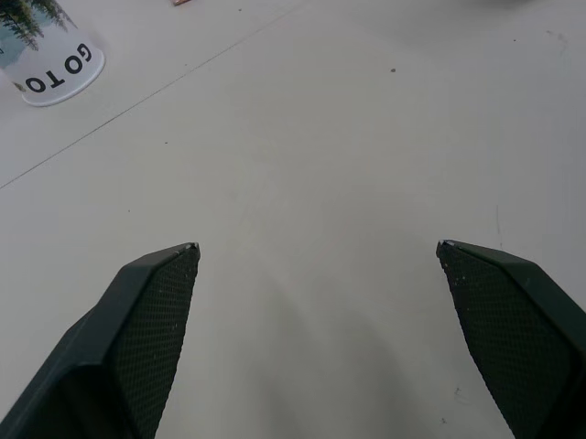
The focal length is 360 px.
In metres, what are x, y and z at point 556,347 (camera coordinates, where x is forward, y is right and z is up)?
(0.060, 0.044, -0.021)

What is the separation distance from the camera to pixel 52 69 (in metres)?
0.285

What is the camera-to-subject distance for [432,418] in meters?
0.111

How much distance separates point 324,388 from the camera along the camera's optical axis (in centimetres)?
13.3

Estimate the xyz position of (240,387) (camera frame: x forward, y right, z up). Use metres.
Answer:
(0.136, -0.019, -0.063)

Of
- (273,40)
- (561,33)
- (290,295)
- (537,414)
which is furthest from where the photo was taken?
(273,40)

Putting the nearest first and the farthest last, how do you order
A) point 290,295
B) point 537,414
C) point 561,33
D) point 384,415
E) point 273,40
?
point 537,414
point 384,415
point 290,295
point 561,33
point 273,40

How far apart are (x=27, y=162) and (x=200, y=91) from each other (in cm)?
14.6

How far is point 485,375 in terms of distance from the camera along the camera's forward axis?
0.262 feet

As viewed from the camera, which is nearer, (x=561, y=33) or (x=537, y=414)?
(x=537, y=414)

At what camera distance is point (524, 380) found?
6.8cm

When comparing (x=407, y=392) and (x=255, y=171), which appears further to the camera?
(x=255, y=171)

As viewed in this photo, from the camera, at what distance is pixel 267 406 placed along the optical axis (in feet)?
0.435

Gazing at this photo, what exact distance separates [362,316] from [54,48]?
31.1 centimetres

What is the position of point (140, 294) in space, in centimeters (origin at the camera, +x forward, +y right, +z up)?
(6.6, -2.8, -1.4)

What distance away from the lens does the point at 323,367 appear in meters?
0.137

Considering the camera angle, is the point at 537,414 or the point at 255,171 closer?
the point at 537,414

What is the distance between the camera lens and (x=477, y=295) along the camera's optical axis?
0.083 meters

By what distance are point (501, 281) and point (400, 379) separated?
0.221ft

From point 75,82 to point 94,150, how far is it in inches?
3.38

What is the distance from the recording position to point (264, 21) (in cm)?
30.0

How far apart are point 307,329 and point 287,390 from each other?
0.079ft
